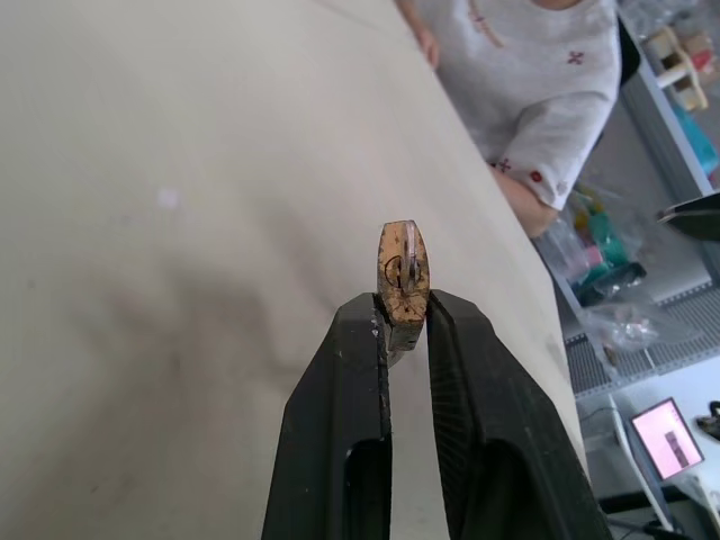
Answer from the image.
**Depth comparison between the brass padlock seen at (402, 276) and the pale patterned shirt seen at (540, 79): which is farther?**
the pale patterned shirt

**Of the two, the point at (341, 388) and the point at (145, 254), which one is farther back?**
The point at (145, 254) lies farther out.

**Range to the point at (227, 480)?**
Approximately 8.4cm.

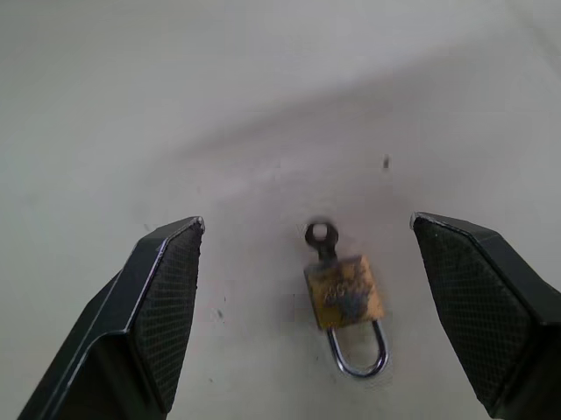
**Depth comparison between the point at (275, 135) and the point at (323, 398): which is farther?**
the point at (275, 135)

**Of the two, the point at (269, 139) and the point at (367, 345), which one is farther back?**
The point at (269, 139) lies farther out.

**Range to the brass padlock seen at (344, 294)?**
Approximately 11.8cm.

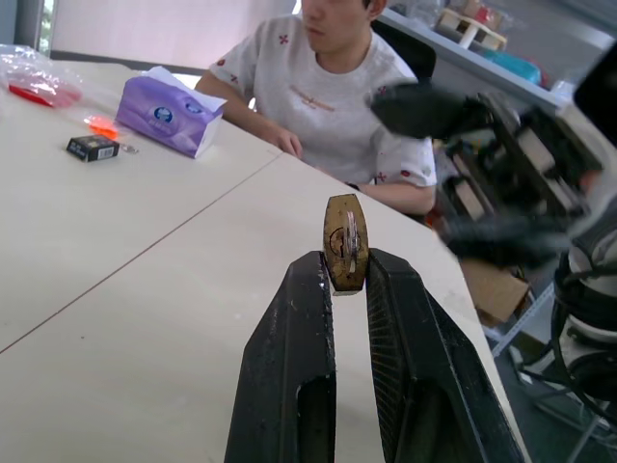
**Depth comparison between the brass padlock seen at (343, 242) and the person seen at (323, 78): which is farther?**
the person

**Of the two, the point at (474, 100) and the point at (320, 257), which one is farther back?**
The point at (474, 100) lies farther out.

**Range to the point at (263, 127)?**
Approximately 90.3cm.

